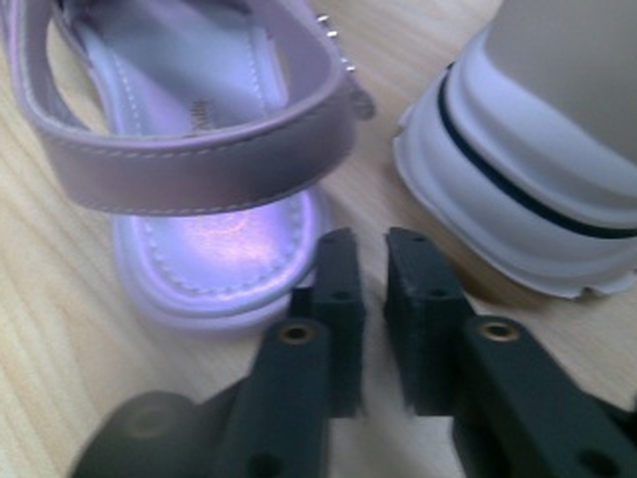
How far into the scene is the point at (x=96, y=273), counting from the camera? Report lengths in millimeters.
116 mm
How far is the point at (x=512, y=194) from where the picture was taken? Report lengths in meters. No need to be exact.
0.10 m
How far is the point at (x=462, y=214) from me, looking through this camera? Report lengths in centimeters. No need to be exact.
11 cm
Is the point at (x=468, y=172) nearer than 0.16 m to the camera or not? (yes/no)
yes
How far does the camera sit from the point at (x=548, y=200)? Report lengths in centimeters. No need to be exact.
9 cm
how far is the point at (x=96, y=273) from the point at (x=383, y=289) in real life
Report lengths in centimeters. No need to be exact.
8 cm
